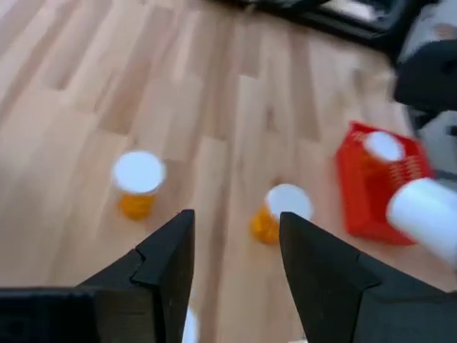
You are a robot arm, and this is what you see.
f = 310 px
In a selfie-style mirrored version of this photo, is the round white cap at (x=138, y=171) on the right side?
yes
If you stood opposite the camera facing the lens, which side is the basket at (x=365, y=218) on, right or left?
left
